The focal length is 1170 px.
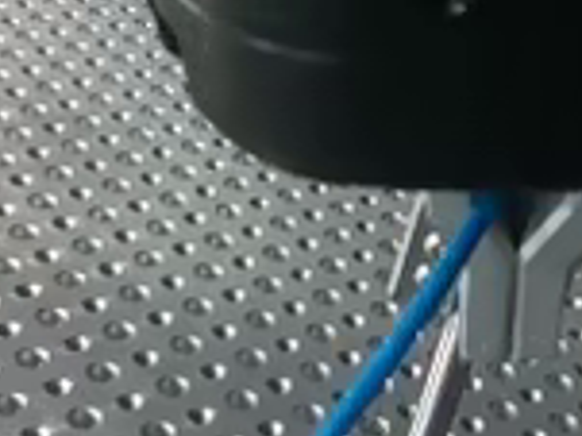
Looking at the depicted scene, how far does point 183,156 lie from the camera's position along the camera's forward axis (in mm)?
453

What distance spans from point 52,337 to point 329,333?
86mm

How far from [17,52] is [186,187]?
0.112 m

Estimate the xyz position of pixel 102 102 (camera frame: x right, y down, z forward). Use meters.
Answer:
(-0.074, -0.046, 0.479)

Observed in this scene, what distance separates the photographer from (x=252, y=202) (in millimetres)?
437

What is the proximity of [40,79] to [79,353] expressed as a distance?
16.9 centimetres

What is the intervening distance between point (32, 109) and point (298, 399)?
181 mm

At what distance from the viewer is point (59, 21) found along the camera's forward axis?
0.532m

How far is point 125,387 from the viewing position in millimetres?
338

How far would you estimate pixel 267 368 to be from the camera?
355mm

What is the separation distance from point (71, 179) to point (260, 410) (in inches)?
5.08

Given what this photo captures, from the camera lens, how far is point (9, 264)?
379mm

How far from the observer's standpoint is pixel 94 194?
1.376 ft

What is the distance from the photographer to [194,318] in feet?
1.214

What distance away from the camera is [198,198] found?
1.412ft

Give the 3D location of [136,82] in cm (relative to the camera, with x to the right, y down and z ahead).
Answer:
(-6.3, -5.5, 49.6)

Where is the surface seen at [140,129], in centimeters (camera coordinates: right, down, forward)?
(-5.7, -3.4, 46.5)
